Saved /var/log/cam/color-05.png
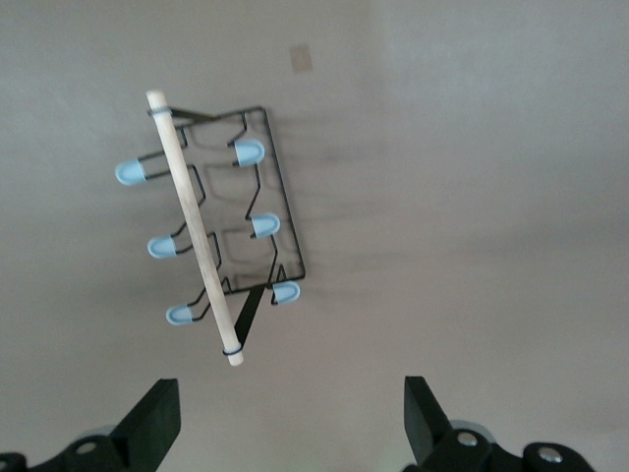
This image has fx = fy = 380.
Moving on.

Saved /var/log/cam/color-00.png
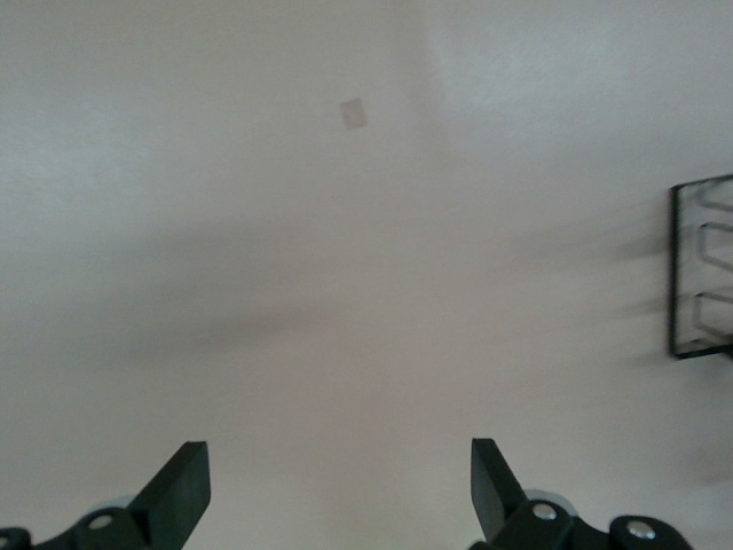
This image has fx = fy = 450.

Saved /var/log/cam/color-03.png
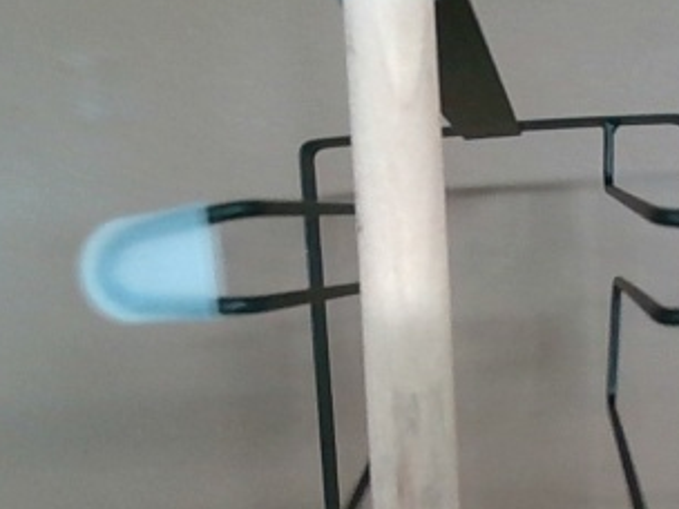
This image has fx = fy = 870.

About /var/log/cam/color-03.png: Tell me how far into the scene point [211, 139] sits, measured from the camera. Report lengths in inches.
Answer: about 16.0 inches
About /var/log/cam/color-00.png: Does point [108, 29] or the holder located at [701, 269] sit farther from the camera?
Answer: the holder located at [701, 269]
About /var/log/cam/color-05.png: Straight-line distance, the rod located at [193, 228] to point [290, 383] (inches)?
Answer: about 13.6 inches
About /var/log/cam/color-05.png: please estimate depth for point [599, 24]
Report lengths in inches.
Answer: about 17.2 inches
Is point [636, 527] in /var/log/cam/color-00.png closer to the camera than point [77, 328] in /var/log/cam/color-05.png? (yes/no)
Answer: yes
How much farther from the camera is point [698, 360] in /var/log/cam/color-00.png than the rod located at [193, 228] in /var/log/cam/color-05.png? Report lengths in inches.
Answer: 10.6 inches
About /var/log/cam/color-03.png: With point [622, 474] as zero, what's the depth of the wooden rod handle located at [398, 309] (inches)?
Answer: about -9.8 inches
